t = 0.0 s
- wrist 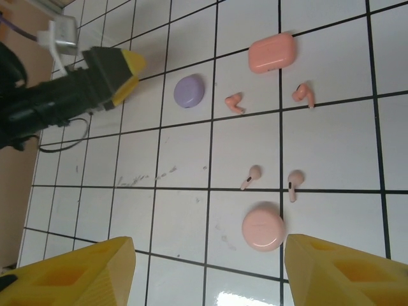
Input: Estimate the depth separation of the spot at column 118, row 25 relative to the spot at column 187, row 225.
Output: Roughly 18.7 cm.
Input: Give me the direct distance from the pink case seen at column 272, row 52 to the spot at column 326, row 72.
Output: Roughly 7.0 cm.
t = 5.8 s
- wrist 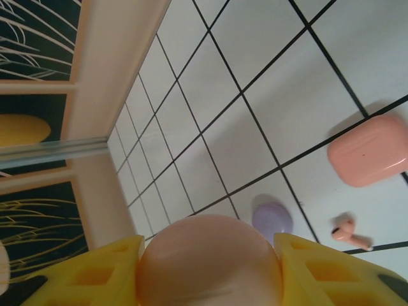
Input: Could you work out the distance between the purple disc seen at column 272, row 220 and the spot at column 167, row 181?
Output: Roughly 25.4 cm.
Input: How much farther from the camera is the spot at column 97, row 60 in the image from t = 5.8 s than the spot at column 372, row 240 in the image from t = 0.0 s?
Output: 23.8 cm.
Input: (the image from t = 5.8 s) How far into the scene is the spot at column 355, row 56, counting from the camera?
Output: Roughly 20.3 cm.
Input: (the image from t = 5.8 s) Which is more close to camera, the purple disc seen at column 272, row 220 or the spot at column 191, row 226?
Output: The spot at column 191, row 226.
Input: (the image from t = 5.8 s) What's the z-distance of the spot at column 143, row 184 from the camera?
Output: Roughly 57.8 cm.
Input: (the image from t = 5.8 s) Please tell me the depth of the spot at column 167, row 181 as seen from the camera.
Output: Roughly 48.3 cm.
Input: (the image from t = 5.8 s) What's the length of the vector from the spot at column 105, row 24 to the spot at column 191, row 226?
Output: Roughly 44.1 cm.
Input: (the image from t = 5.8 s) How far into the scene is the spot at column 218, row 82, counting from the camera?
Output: Roughly 33.3 cm.
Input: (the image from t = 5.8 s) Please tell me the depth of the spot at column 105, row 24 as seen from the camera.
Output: Roughly 41.5 cm.
